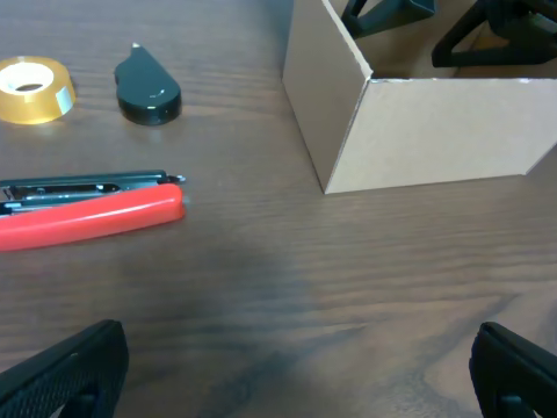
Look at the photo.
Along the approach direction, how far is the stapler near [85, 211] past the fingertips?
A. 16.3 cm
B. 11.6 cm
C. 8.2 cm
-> B
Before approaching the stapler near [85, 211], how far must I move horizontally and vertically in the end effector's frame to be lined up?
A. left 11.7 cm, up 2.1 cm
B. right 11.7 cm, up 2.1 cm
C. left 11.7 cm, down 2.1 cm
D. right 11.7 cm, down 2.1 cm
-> C
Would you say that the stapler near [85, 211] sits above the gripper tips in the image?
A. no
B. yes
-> B
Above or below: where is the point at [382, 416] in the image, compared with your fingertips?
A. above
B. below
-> B
